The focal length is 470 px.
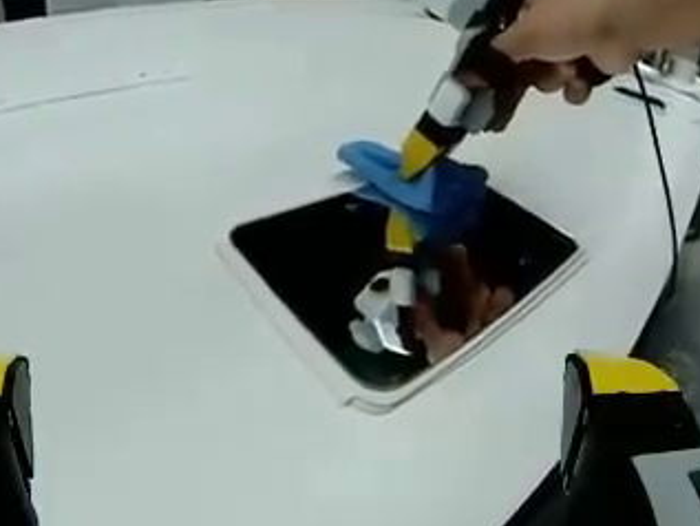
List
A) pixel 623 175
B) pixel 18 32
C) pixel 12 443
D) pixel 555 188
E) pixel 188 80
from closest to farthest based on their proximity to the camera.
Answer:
pixel 12 443, pixel 555 188, pixel 623 175, pixel 188 80, pixel 18 32

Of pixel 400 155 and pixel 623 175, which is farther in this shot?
pixel 623 175

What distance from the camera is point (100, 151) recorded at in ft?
1.312

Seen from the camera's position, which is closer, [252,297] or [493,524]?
[493,524]

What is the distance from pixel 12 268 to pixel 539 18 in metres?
0.391

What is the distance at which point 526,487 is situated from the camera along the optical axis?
7.97 inches

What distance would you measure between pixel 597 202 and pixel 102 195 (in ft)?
1.545

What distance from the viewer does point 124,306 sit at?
0.854 feet

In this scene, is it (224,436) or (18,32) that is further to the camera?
(18,32)

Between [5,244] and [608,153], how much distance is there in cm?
67.7

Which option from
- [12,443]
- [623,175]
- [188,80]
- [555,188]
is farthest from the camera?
[188,80]

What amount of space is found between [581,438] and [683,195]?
55.8 centimetres

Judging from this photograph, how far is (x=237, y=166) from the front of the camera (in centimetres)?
40.6

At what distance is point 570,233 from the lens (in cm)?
38.6

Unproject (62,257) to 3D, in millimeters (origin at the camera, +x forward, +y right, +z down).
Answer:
(280, -196, 3)

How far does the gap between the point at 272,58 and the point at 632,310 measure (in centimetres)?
64.7

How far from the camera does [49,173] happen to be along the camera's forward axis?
0.356m

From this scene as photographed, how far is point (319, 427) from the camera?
22.1 cm

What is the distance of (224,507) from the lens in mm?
181

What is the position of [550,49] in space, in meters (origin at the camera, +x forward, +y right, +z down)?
(0.260, 0.135, -0.129)

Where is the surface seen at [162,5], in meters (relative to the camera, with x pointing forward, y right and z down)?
(1.098, -0.524, -0.716)

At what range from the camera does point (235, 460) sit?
0.200 m

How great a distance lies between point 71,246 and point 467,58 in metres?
0.304
